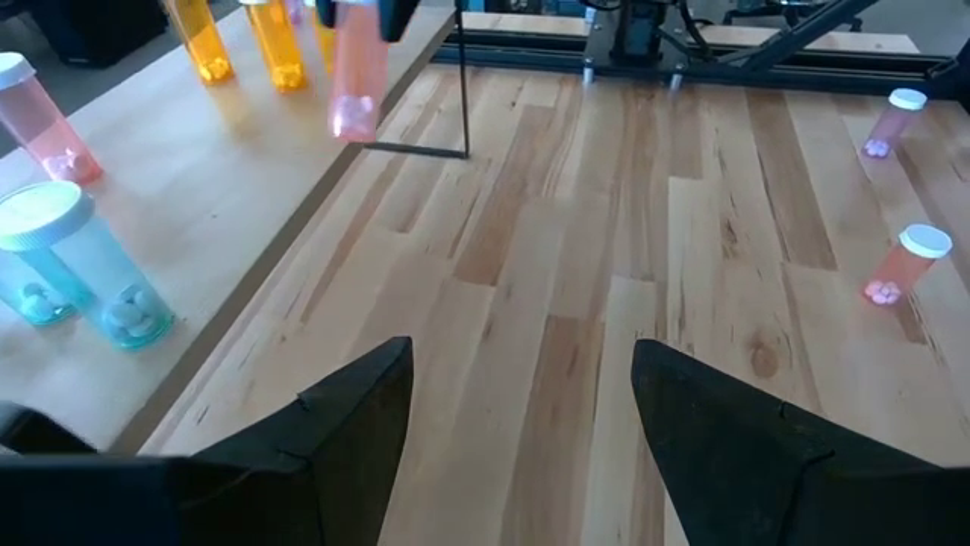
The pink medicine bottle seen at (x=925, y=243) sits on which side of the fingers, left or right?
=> right
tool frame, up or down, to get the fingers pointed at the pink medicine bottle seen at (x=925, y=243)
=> down
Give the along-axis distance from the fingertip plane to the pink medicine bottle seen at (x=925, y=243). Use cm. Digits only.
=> 21.8
